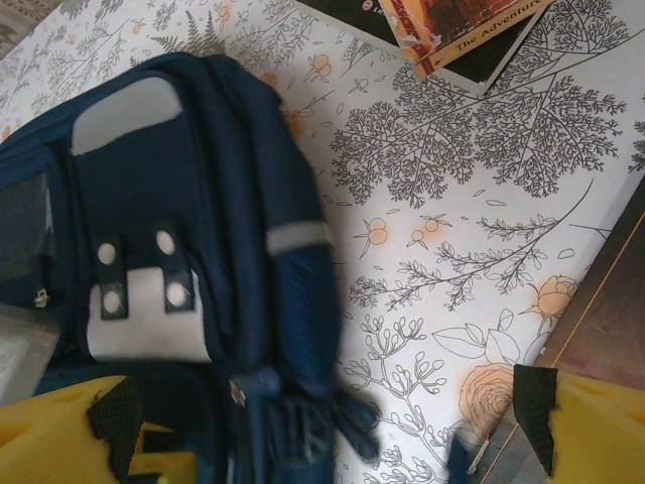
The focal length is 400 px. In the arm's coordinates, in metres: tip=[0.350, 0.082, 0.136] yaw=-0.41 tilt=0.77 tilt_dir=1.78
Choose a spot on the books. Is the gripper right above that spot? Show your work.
Books: pixel (459, 40)
Spot straight below the gripper: (446, 344)
Error right in the image ≈ 0.023 m
Error up in the image ≈ 0.140 m
Image right, in the arm's axes = (cos(yaw), sin(yaw)) = (cos(-0.41), sin(-0.41)) = (0.917, -0.399)
Image up, in the arm's axes = (-sin(yaw), cos(yaw)) = (0.399, 0.917)
Move = error right × image right + error up × image up = 0.023 × (0.917, -0.399) + 0.140 × (0.399, 0.917) = (0.077, 0.119) m
Target = tip + move = (0.350, 0.082) + (0.077, 0.119) = (0.427, 0.201) m
Length of the move = √(0.077² + 0.119²) = 0.142 m
Lined up (within 0.02 m)? 0.142 ≥ 0.02, so no
